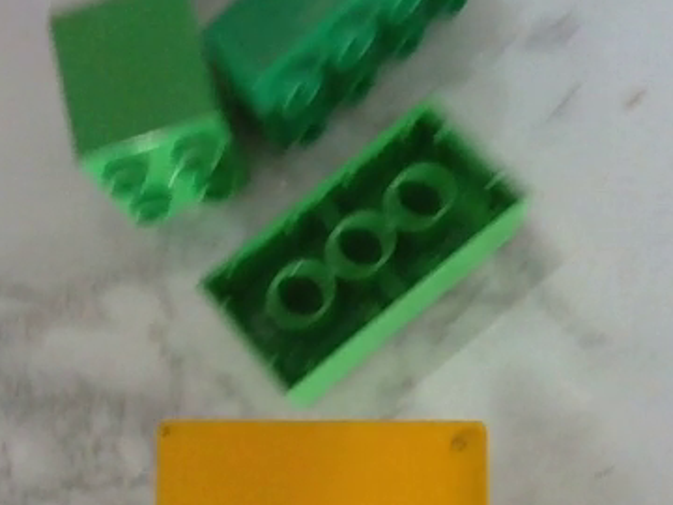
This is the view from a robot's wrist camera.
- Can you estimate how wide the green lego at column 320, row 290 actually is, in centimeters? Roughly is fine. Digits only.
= 3
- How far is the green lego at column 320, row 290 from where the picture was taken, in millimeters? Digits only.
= 154
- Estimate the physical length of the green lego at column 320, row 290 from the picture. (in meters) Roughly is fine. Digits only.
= 0.06
